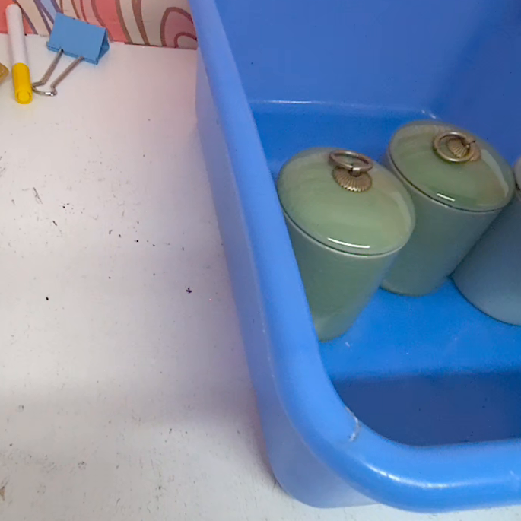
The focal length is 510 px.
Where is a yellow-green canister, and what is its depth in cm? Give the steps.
Location: (453, 170)
Edge pixels: (447, 277), (451, 125)
Size in the image = √((451 - 447)² + (277 - 125)²) = 152 px
Physical size ≈ 9.3 cm
Depth = focal length · physical size / size in the image = 510 · 9.3 / 152 = 31.2 cm
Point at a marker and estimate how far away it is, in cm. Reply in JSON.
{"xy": [12, 12], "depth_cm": 49.0}
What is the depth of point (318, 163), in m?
0.288
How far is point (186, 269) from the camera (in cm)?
35.3
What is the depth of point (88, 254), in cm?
34.8
